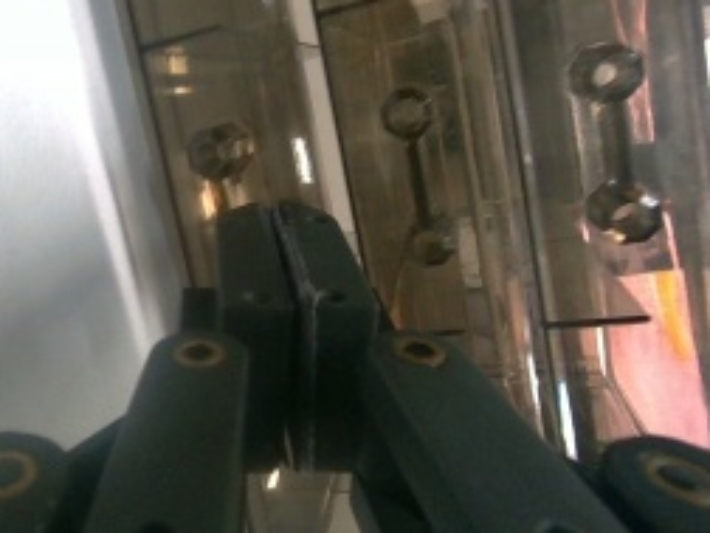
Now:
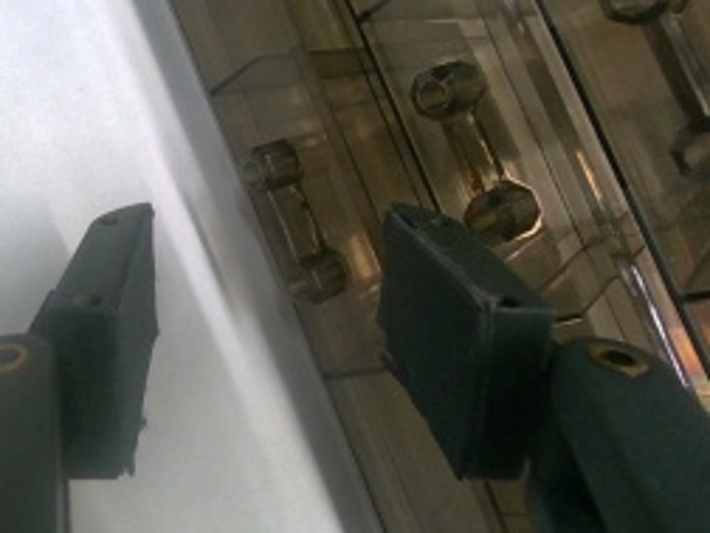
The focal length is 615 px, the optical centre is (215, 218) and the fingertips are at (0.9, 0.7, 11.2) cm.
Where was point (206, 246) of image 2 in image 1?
[123, 225]
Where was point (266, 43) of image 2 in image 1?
[226, 15]
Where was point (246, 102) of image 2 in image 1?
[189, 69]
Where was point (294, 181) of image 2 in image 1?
[235, 173]
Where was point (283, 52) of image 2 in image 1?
[244, 29]
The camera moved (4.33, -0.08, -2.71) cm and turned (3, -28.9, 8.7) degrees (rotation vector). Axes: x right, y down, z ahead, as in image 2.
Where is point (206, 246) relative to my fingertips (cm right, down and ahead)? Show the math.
In image 1: (123, 225)
Lens distortion: small
Without the rotation = (123, 225) rotated by (-3, 28.9, -8.7) degrees = (448, 249)
Disparity in x = 448 − 206 = 242 px
Pixels from centre = 448 − 215 = 233 px
Depth = (focal length × move right − pixels from centre × move ahead) ÷ disparity = (615 × 4.33 − 233 × (-2.71)) ÷ 242 = (2662.95 − (-631.43)) ÷ 242 = 3294.38 ÷ 242 = 13.6 cm
Right of the camera = (x − centre x) × depth ÷ focal length = (206 − 215) × 13.6 ÷ 615 = -0.2 cm
Down from the camera = (y − centre y) × depth ÷ focal length = (246 − 218) × 13.6 ÷ 615 = 0.6 cm
From the fingertips = (right, down, depth) − fingertips = (-0.2, 0.6, 13.6) − (0.9, 0.7, 11.2) = (-1.1, -0.1, 2.4) cm
Would closing now pinch that exact spot? no
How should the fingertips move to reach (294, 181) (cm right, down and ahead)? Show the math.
In image 1: (235, 173)
Lens distortion: small
Without the rotation = (235, 173) rotated by (-3, 28.9, -8.7) degrees = (573, 172)
Disparity in x = 573 − 294 = 279 px
Pixels from centre = 573 − 215 = 358 px
Depth = (focal length × move right − pixels from centre × move ahead) ÷ disparity = (615 × 4.33 − 358 × (-2.71)) ÷ 279 = (2662.95 − (-970.18)) ÷ 279 = 3633.13 ÷ 279 = 13.0 cm
Right of the camera = (x − centre x) × depth ÷ focal length = (294 − 215) × 13.0 ÷ 615 = 1.7 cm
Down from the camera = (y − centre y) × depth ÷ focal length = (181 − 218) × 13.0 ÷ 615 = -0.8 cm
From the fingertips = (right, down, depth) − fingertips = (1.7, -0.8, 13.0) − (0.9, 0.7, 11.2) = (0.8, -1.5, 1.8) cm
Would closing now pinch that exact spot? no
